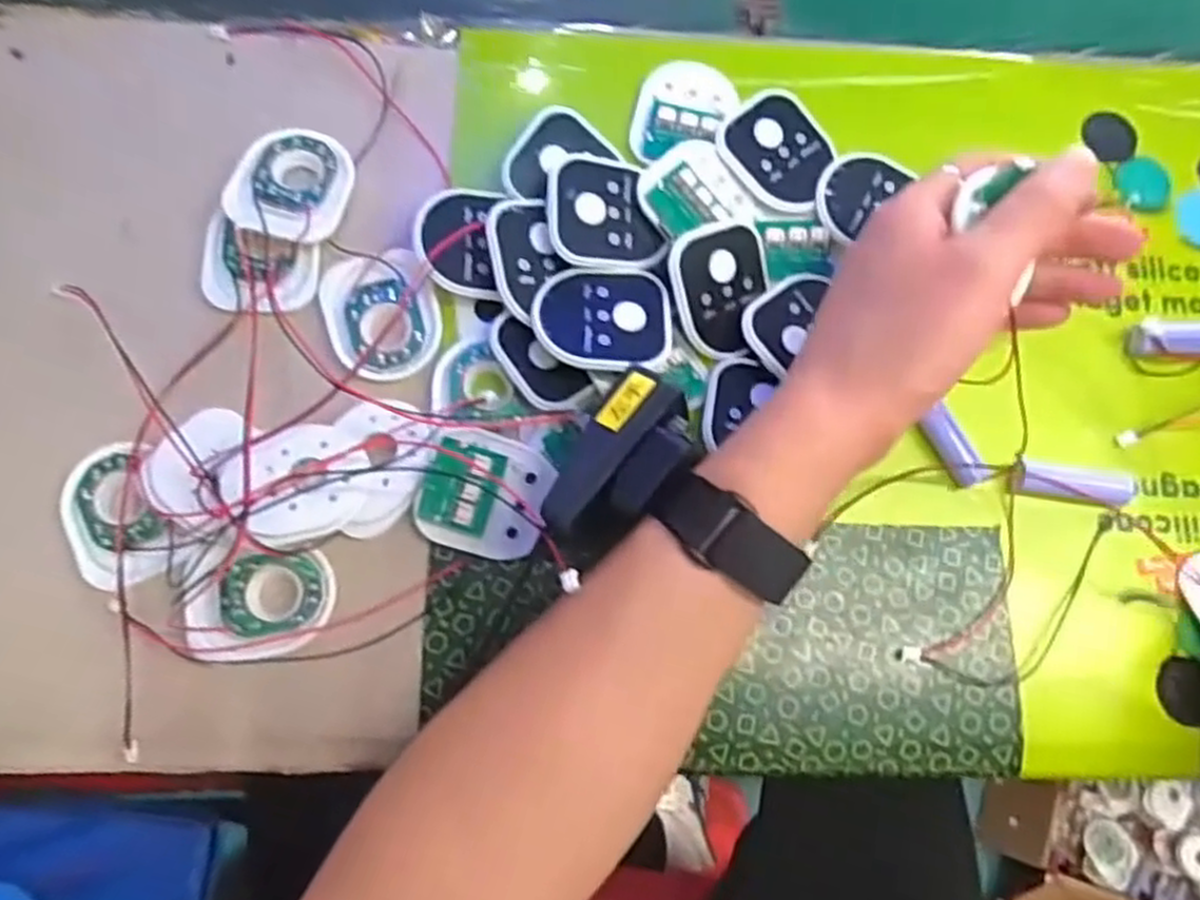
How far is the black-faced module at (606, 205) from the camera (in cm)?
35.2
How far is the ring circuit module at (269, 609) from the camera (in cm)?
32.6
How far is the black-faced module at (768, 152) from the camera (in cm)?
37.0
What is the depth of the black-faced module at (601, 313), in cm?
34.4
